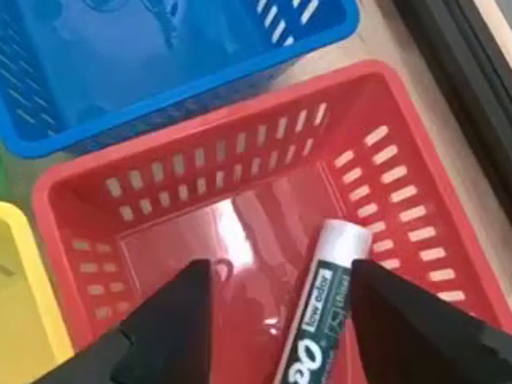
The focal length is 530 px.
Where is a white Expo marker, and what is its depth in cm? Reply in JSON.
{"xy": [302, 362], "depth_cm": 17.7}
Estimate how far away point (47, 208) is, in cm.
14.1
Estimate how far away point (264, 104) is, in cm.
15.5
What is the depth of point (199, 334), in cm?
8.5
